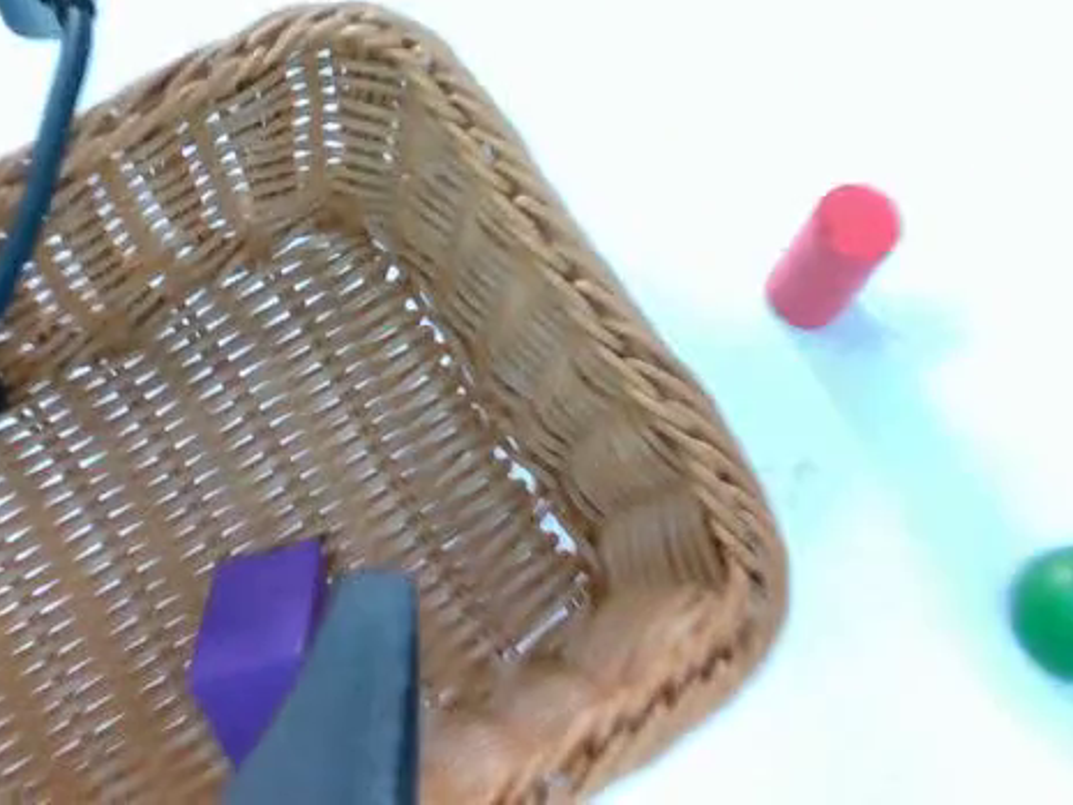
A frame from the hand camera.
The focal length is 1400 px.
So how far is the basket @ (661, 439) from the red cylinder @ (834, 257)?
140 millimetres
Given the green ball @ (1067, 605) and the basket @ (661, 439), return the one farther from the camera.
the green ball
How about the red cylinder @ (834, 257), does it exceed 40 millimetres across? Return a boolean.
false
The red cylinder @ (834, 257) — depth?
467 millimetres
